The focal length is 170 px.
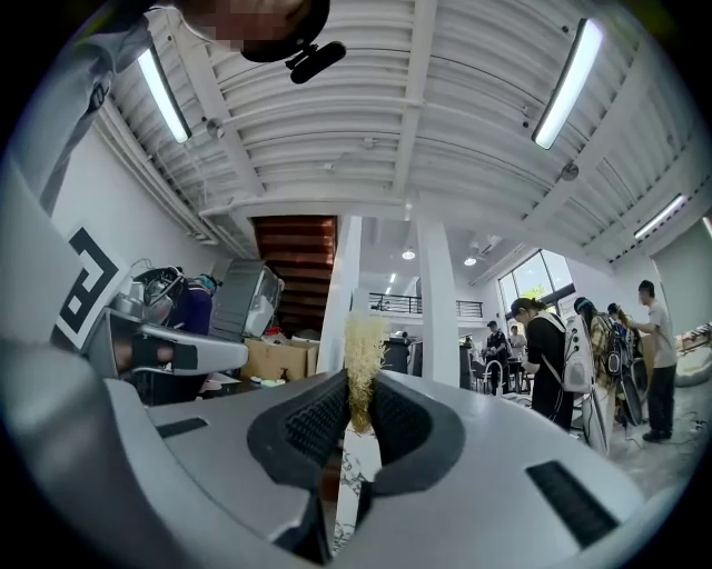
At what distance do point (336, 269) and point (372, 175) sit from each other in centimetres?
123.1

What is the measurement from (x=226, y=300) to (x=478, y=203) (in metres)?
3.491

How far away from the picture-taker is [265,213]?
207.7cm

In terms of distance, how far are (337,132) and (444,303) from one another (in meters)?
1.932

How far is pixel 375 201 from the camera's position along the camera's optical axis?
184.2cm

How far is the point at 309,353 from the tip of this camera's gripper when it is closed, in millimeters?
1252

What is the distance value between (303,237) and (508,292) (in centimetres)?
506.1

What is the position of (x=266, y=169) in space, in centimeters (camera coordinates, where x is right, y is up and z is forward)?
(-119.0, 151.0, 170.2)

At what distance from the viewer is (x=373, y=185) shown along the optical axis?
1.924 metres

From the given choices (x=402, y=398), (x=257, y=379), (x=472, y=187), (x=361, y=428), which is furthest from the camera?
(x=472, y=187)

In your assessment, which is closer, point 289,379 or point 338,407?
point 338,407

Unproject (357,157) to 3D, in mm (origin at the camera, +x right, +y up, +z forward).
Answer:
(-29, 1456, 1584)

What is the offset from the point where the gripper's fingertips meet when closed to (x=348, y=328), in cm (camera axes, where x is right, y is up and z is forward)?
(-0.1, 2.7, 0.1)

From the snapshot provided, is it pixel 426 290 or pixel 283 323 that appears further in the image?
pixel 283 323

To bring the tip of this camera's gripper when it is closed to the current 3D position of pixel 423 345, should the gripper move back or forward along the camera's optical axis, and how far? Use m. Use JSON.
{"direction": "forward", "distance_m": 1.318}

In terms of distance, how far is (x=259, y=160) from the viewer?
1.568 m

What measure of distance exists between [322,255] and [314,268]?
0.995 ft

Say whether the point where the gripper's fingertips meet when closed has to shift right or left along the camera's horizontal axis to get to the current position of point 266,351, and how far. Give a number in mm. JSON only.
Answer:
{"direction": "left", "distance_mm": 737}

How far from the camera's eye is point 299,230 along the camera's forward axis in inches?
96.06

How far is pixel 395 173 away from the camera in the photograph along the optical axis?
5.404 feet

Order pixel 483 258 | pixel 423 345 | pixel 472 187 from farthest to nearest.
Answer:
1. pixel 483 258
2. pixel 472 187
3. pixel 423 345

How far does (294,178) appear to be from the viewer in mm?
1841

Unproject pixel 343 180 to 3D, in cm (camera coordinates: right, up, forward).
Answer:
(-21.3, 134.6, 187.7)

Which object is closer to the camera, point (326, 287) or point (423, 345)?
point (423, 345)

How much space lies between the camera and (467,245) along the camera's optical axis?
3.075 m

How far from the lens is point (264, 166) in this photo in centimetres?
165.5

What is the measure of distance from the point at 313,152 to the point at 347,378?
2.191 m
